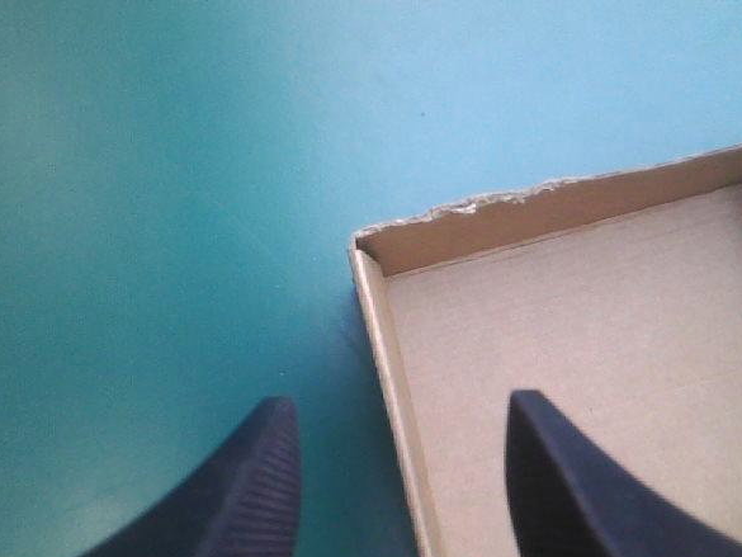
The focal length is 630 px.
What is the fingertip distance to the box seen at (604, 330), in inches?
8.7in
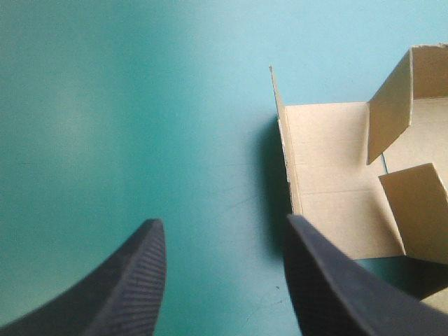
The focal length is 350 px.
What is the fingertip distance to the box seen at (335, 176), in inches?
11.5in
